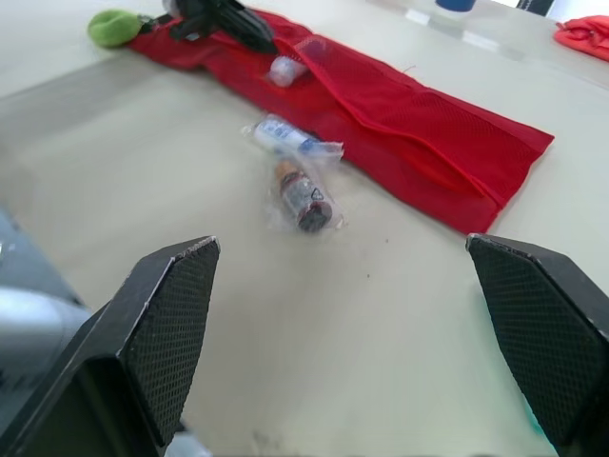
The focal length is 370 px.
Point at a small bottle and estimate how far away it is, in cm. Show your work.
Pixel: (303, 197)
Opposite edges: (285, 205), (315, 185)
Span in pixels = √((315 − 285)² + (205 − 185)²) = 36 px
True span ≈ 2.7 cm
Distance = focal length × true span ÷ span in pixels = 370 × 2.7 ÷ 36 = 27.8 cm
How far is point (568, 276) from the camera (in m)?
0.07
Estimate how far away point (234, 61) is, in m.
0.40
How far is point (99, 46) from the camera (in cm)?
43.1
